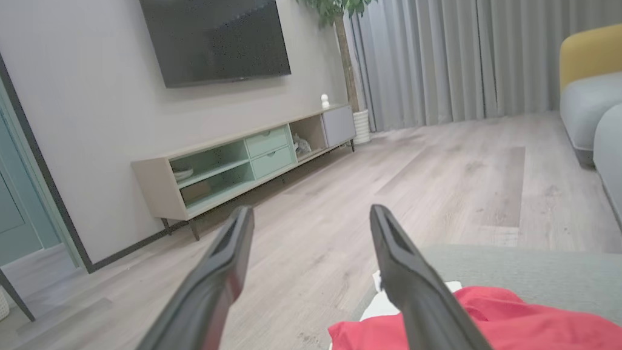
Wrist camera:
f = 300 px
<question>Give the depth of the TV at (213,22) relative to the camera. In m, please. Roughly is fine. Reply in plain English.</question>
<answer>In camera coordinates, the TV at (213,22) has a depth of 2.1m.</answer>
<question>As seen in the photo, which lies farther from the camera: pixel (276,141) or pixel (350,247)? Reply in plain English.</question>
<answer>Between pixel (276,141) and pixel (350,247), the object deeper in the scene is pixel (276,141).</answer>
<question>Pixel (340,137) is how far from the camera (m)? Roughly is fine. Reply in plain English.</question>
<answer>Seen from the camera, pixel (340,137) lies at a depth of 2.8m.</answer>
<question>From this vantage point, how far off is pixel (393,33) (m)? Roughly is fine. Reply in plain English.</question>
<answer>Measured from the camera, pixel (393,33) is 3.5m away.</answer>
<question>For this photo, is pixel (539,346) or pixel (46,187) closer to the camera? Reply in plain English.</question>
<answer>Between pixel (46,187) and pixel (539,346), the nearer to the camera turns out to be pixel (539,346).</answer>
